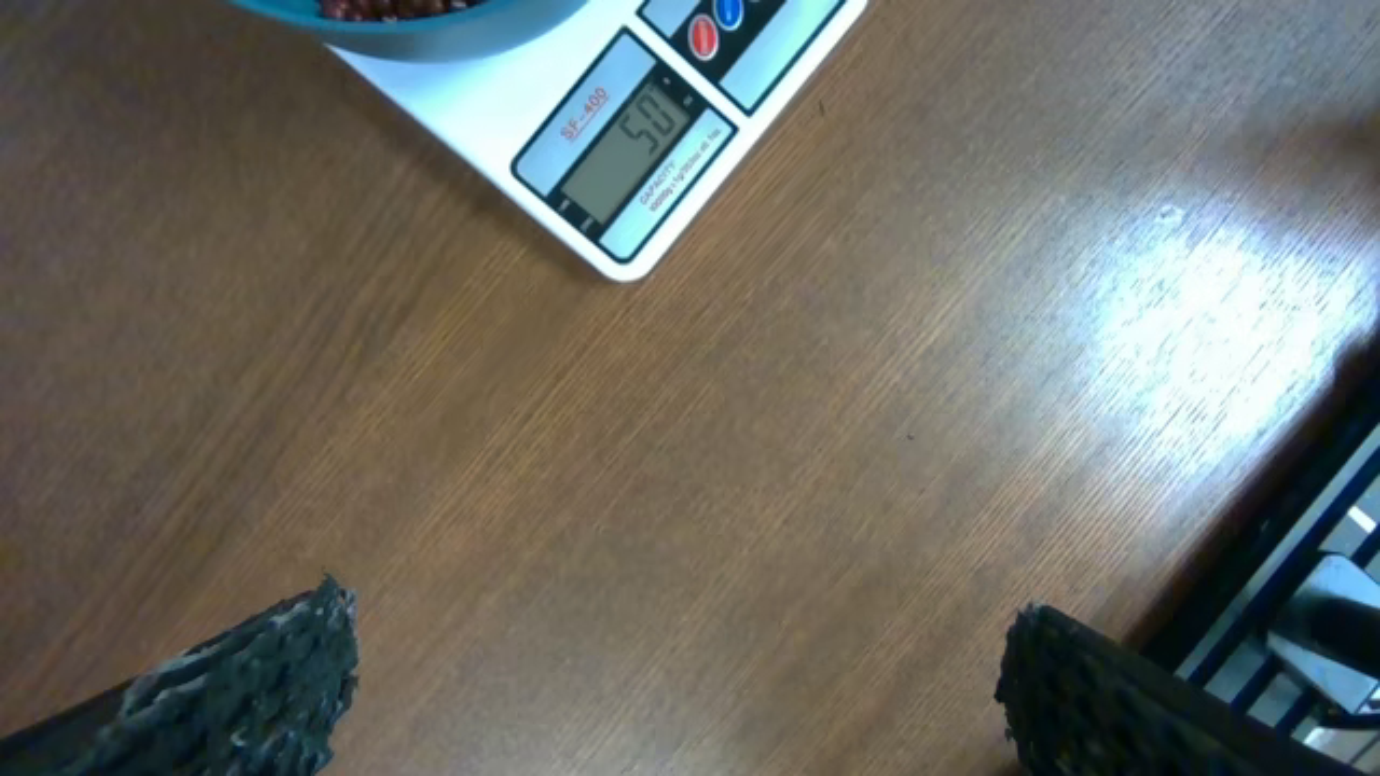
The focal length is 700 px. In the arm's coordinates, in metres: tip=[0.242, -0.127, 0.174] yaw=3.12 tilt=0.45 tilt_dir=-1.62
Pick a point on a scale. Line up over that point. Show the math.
Scale: at (611, 117)
Where the gripper would land: (680, 469)
Gap right in the picture ≈ -0.027 m
Gap up in the picture ≈ 0.131 m
Picture right, in the arm's axes = (cos(yaw), sin(yaw)) = (cos(3.12), sin(3.12)) = (-1.000, 0.022)
Picture up, in the arm's axes = (-sin(yaw), cos(yaw)) = (-0.022, -1.000)
Move = gap right × picture right + gap up × picture up = -0.027 × (-1.000, 0.022) + 0.131 × (-0.022, -1.000) = (0.024, -0.132) m
New position = tip + move = (0.242, -0.127) + (0.024, -0.132) = (0.266, -0.259) m
Distance to move = √(0.024² + (-0.132)²) = 0.134 m
Lined up before the move (within 0.02 m)? 0.134 ≥ 0.02, so no
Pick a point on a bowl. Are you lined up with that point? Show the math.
Bowl: at (415, 35)
Where the gripper would land: (680, 469)
Gap right in the picture ≈ -0.073 m
Gap up in the picture ≈ 0.127 m
Picture right, in the arm's axes = (cos(yaw), sin(yaw)) = (cos(3.12), sin(3.12)) = (-1.000, 0.022)
Picture up, in the arm's axes = (-sin(yaw), cos(yaw)) = (-0.022, -1.000)
Move = gap right × picture right + gap up × picture up = -0.073 × (-1.000, 0.022) + 0.127 × (-0.022, -1.000) = (0.070, -0.129) m
New position = tip + move = (0.242, -0.127) + (0.070, -0.129) = (0.312, -0.256) m
Distance to move = √(0.070² + (-0.129)²) = 0.147 m
Lined up (within 0.02 m)? 0.147 ≥ 0.02, so no
